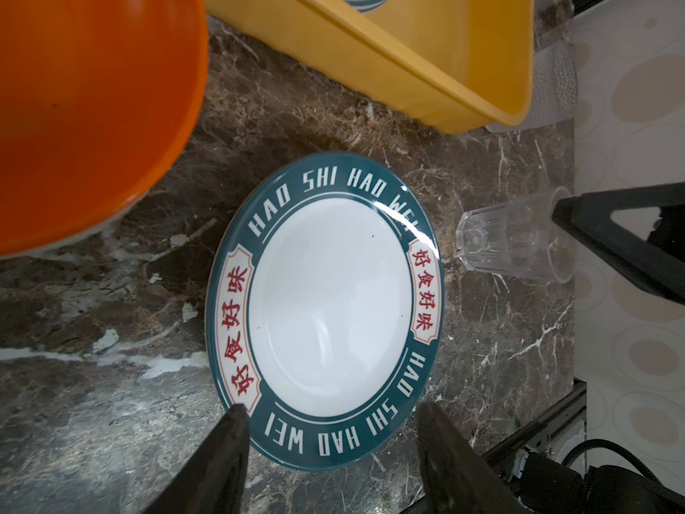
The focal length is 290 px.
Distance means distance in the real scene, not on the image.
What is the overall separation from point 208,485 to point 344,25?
18.0 cm

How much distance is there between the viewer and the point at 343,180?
20.6 centimetres

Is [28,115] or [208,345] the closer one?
[28,115]

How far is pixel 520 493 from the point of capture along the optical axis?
1.237 feet

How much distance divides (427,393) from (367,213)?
18.7cm

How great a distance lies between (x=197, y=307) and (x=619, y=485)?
0.46 meters

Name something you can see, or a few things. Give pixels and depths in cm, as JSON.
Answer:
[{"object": "teal-rimmed plate", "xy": [325, 302], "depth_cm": 20.4}]

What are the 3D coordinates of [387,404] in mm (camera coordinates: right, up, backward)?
(35, -109, -230)

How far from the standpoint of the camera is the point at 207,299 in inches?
5.58

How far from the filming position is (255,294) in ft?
0.56

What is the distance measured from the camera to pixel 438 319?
0.26m

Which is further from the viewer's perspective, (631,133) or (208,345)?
(631,133)

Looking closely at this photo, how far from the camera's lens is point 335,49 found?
171mm

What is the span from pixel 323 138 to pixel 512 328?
36.0cm

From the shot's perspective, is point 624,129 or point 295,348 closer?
point 295,348

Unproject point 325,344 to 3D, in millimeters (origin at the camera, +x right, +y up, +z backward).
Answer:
(-13, -58, -204)

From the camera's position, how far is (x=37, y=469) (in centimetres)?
12.6

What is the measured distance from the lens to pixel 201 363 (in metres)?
0.17
